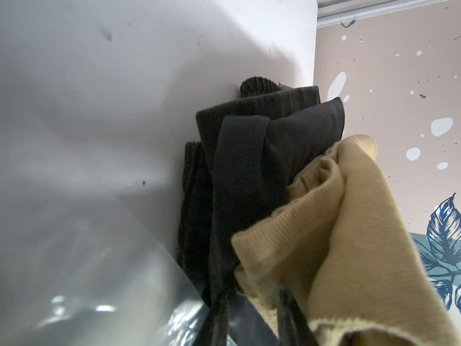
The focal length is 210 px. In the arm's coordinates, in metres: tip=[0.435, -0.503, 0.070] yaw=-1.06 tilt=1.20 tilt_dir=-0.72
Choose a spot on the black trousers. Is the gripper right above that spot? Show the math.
Black trousers: pixel (247, 160)
Spot straight below the gripper: (240, 295)
Offset right in the picture ≈ -0.005 m, ignoring height (the point only appears right of the landing spot because of the viewpoint)
Offset up in the picture ≈ 0.059 m
Picture right, in the arm's axes = (cos(yaw), sin(yaw)) = (cos(-1.06), sin(-1.06)) = (0.489, -0.872)
Picture up, in the arm's axes = (-sin(yaw), cos(yaw)) = (0.872, 0.489)
Move = offset right × picture right + offset up × picture up = -0.005 × (0.489, -0.872) + 0.059 × (0.872, 0.489) = (0.049, 0.033) m
Target = tip + move = (0.435, -0.503) + (0.049, 0.033) = (0.484, -0.470) m
Length of the move = √(0.049² + 0.033²) = 0.059 m
Lined up (within 0.02 m)? 0.059 ≥ 0.02, so no
